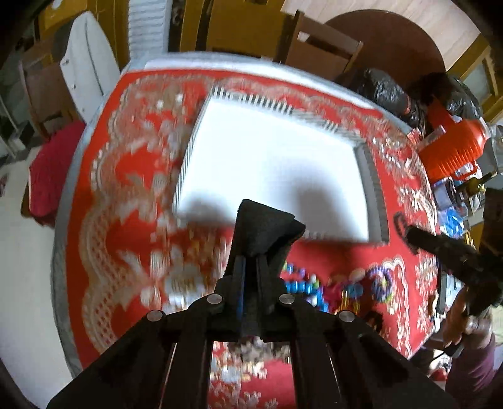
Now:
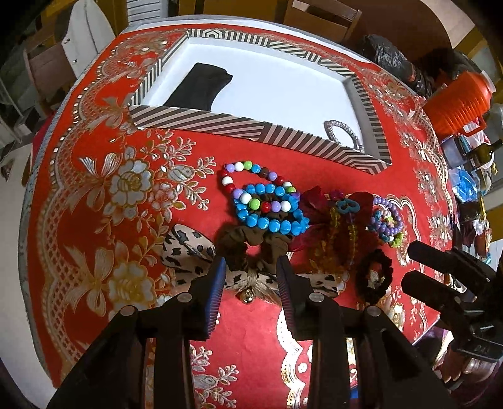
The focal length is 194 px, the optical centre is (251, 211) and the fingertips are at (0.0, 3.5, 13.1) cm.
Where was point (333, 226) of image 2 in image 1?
[343, 305]
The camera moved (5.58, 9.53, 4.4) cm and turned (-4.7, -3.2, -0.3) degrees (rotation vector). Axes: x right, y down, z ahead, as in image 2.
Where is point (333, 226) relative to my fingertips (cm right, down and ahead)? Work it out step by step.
In image 1: (343, 305)
Lens distortion: too large to triangulate
Depth ≈ 17.5 cm
Right of the camera ≈ 7.9 cm
Down from the camera ≈ 1.5 cm
From the fingertips = (right, down, depth) - fingertips = (7.9, 1.5, 17.5) - (0.0, 3.5, 13.1) = (7.9, -2.0, 4.4) cm
Would the fingertips close on that exact spot? no
